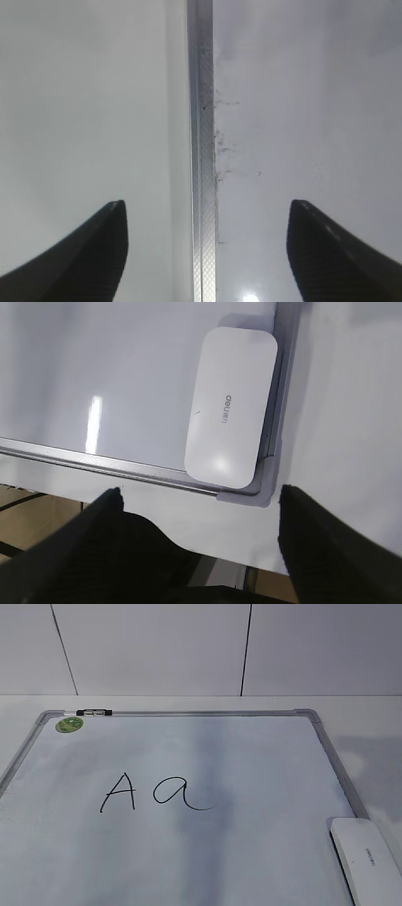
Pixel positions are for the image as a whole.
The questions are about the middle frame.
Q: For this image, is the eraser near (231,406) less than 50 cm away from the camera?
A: yes
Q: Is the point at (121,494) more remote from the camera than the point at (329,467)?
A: yes
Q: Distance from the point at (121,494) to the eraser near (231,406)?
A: roughly 15.9 cm
